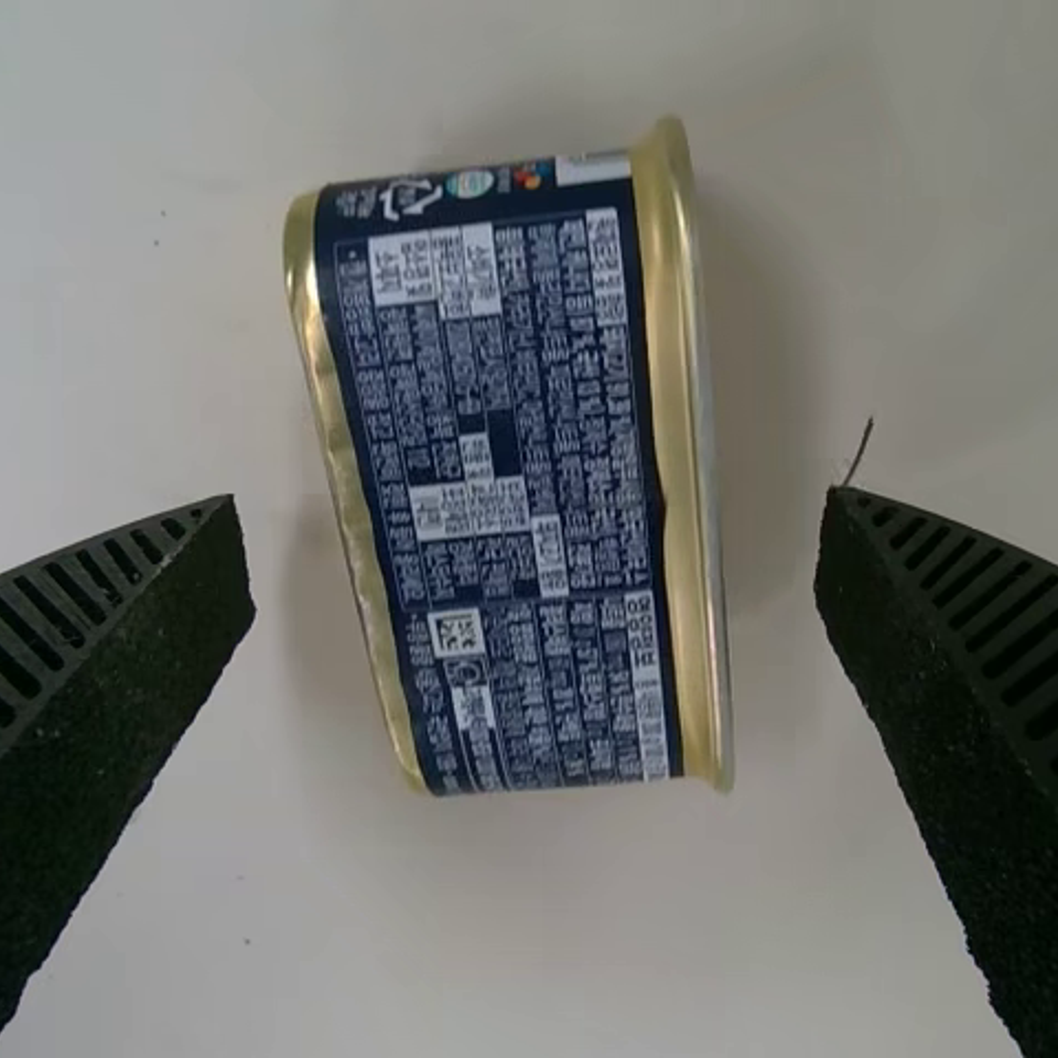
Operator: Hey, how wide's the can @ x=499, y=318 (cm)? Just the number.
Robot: 5.0
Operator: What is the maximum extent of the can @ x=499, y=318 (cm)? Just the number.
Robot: 8.7
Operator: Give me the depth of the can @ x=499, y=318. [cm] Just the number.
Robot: 10.5
